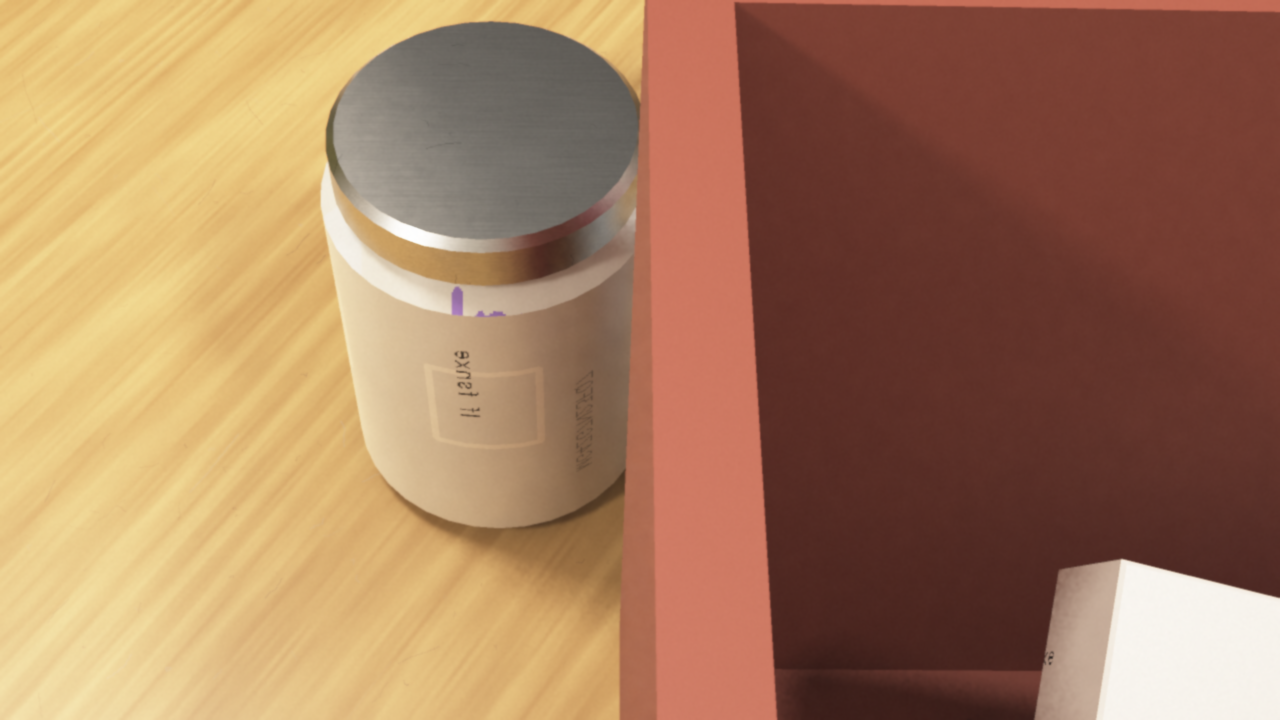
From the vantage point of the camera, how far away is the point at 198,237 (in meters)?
0.51

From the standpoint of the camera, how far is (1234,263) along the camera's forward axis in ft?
0.97

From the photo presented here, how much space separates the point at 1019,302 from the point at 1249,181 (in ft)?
0.15

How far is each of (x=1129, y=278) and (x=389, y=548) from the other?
220mm

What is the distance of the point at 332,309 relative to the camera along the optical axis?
0.49 metres

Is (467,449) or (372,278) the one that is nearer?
(372,278)

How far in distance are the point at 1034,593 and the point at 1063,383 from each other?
0.275 ft

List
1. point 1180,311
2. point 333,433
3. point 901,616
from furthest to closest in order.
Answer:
point 333,433, point 901,616, point 1180,311

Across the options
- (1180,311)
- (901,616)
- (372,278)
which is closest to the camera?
(1180,311)

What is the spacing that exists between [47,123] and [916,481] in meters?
0.32

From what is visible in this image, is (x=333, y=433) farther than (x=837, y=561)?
Yes

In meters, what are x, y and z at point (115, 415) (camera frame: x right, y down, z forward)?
(-0.145, 0.015, 0.465)

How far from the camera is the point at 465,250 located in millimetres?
356

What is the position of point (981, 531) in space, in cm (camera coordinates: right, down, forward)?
(7.5, 3.8, 36.8)

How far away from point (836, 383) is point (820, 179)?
0.190 ft

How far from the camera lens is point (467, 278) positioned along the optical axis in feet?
1.19

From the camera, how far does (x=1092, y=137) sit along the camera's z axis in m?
0.27

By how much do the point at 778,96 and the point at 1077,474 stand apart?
130 mm

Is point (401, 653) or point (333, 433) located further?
point (333, 433)

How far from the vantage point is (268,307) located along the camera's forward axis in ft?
1.61

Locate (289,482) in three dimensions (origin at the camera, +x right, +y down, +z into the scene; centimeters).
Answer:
(-9.5, 3.3, 45.4)

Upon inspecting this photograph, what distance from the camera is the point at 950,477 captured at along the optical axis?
0.35 m

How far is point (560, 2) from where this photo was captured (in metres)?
0.57
